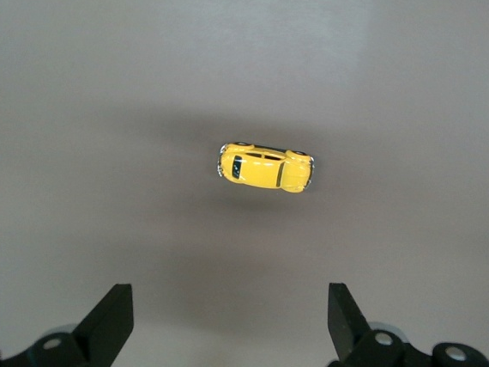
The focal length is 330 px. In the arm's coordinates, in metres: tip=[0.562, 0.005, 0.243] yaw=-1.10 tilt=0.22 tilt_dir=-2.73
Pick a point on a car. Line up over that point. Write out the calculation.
Car: pixel (264, 168)
Going straight down, the gripper lands at: (245, 162)
Offset right in the image: about 0.022 m
Offset up in the image: about -0.006 m
Image right, in the arm's axes = (cos(yaw), sin(yaw)) = (cos(-1.10), sin(-1.10)) = (0.454, -0.891)
Image up, in the arm's axes = (-sin(yaw), cos(yaw)) = (0.891, 0.454)
Move = offset right * image right + offset up * image up = 0.022 * (0.454, -0.891) + (-0.006) * (0.891, 0.454) = (0.005, -0.022) m
Target = tip + move = (0.562, 0.005) + (0.005, -0.022) = (0.567, -0.017) m
Length of the move = sqrt(0.005^2 + (-0.022)^2) = 0.023 m
Lined up before moving (within 0.02 m)? 0.023 >= 0.02, so no
